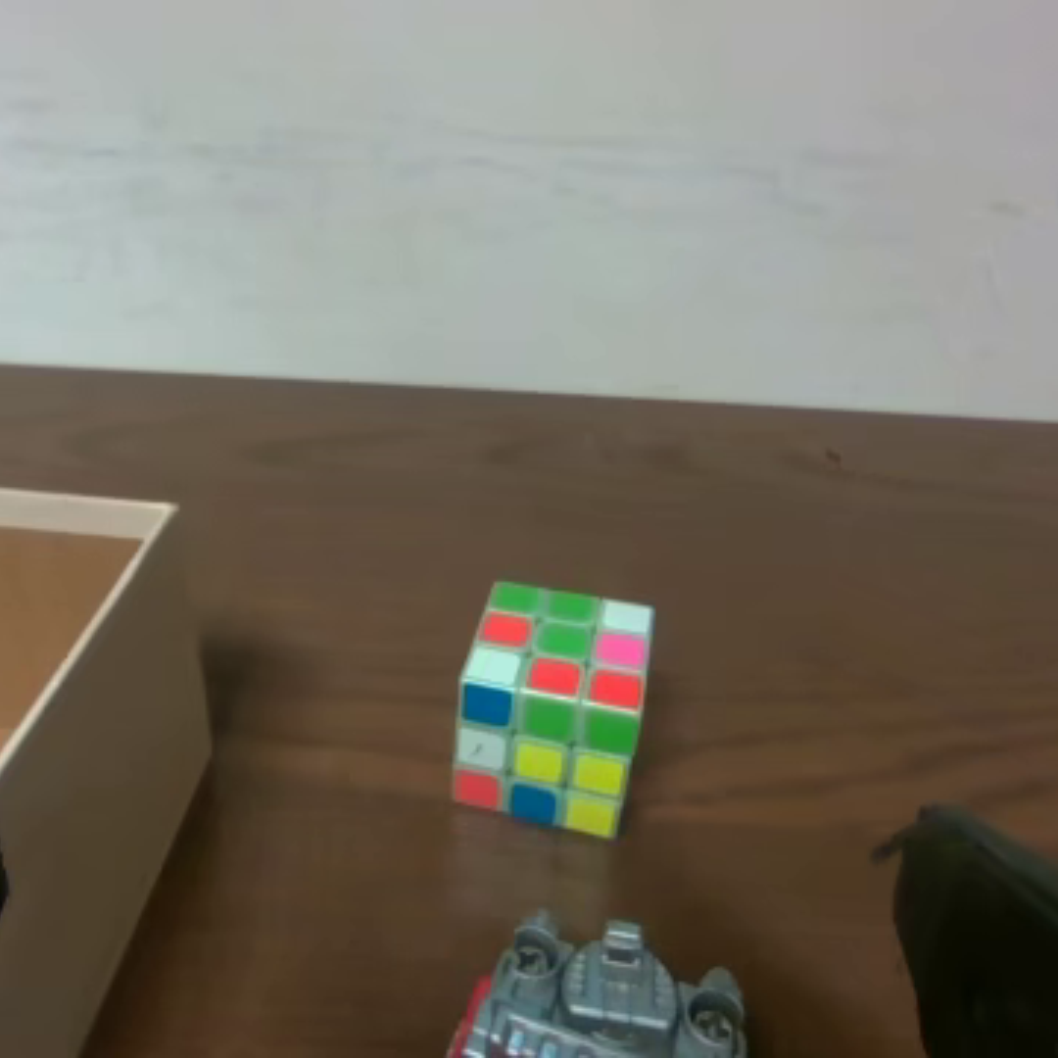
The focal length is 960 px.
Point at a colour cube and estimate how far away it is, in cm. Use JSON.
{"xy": [551, 689], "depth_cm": 28.4}
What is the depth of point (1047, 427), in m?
0.594
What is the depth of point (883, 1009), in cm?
25.8
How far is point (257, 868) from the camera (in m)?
0.296
